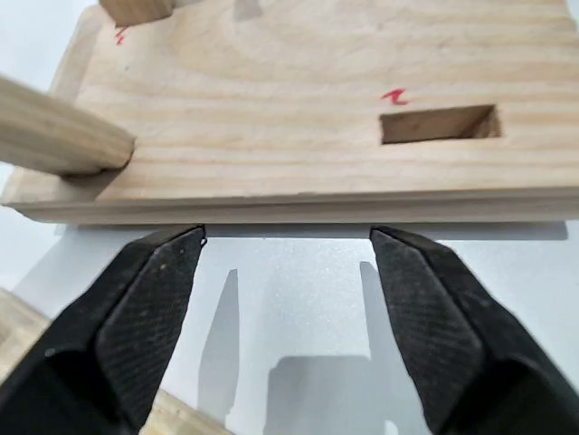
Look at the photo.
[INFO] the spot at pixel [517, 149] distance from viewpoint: 9.2 centimeters
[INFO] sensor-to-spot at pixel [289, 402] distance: 10.6 centimeters
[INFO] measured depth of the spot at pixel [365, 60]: 11.6 centimeters
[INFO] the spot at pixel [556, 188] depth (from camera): 8.7 centimeters
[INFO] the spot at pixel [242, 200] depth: 10.8 centimeters
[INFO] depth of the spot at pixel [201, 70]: 13.3 centimeters
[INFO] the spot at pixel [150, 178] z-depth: 11.8 centimeters
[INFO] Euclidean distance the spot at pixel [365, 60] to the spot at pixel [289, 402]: 14.2 centimeters
